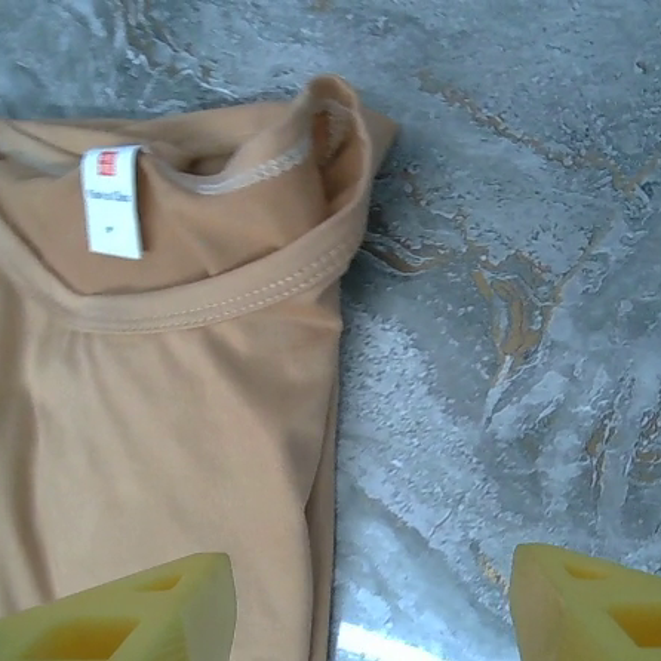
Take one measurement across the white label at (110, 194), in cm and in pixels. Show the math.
Real span ~ 3.4 cm
Edge pixels: (110, 147), (112, 255)
Span in pixels = sqrt((112 - 110)**2 + (255 - 147)**2) = 108 px
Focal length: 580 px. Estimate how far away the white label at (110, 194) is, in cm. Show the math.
Depth = focal length * real span / span in pixels = 580 * 3.4 / 108 = 18.3 cm
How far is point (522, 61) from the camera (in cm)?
16.7
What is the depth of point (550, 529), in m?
0.164
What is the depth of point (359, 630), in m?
0.186
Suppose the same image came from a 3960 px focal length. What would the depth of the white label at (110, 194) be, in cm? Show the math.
Depth = focal length * real span / span in pixels = 3960 * 3.4 / 108 = 124.7 cm
